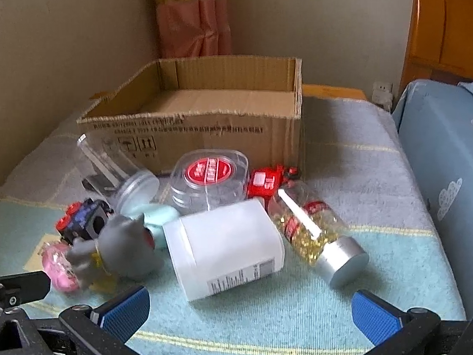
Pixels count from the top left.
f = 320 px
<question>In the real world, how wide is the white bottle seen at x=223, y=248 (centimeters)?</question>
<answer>Around 8.2 centimeters</answer>
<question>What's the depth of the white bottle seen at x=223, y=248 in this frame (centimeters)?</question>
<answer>Around 22.7 centimeters</answer>
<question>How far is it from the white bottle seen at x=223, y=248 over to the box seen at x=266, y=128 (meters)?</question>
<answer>Around 0.138 meters</answer>
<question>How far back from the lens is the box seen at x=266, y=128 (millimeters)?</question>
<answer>Around 302 millimeters</answer>
